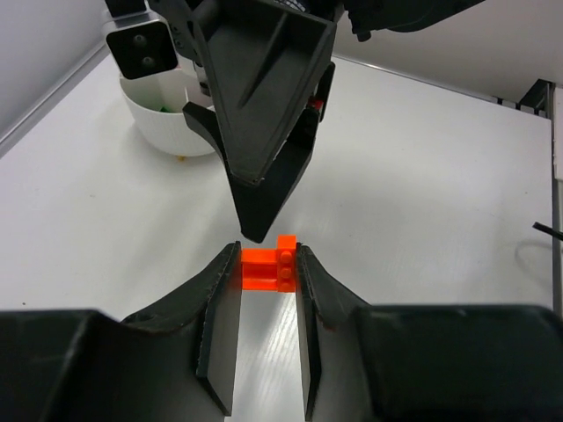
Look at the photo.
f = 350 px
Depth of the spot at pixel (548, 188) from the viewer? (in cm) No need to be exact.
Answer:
46 centimetres
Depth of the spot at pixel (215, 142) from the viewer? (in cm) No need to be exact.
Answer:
24 centimetres
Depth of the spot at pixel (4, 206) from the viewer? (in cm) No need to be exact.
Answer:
41 centimetres
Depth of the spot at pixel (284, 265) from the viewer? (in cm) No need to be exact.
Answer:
14 centimetres
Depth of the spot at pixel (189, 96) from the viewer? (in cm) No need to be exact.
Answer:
40 centimetres
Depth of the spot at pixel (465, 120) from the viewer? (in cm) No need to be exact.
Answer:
52 centimetres
